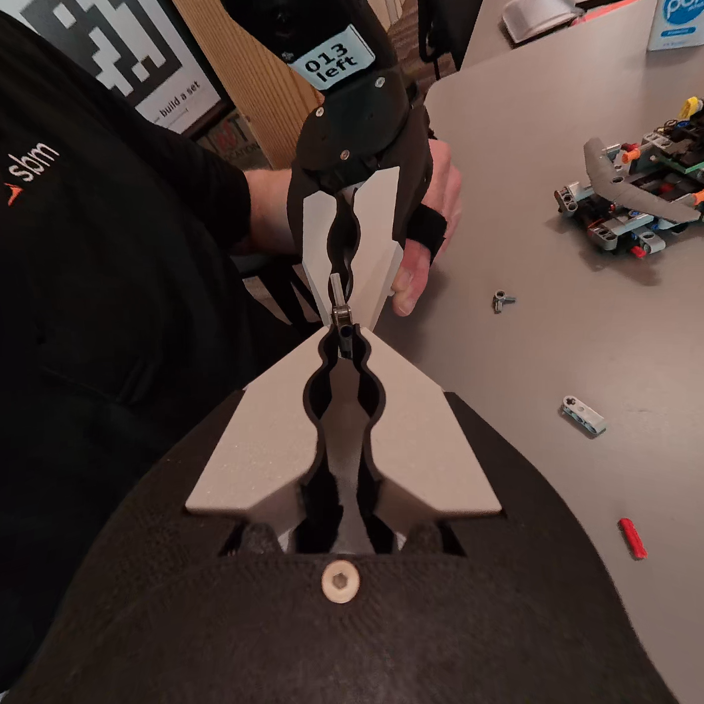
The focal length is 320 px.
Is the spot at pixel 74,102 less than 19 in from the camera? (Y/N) Y
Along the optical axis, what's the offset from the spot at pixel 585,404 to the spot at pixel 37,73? About 1.6 in
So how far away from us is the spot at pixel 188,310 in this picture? About 10.0 in
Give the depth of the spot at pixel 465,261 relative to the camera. About 11.4 in
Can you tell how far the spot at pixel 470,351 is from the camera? About 9.4 in
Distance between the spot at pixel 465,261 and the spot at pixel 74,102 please About 13.1 in
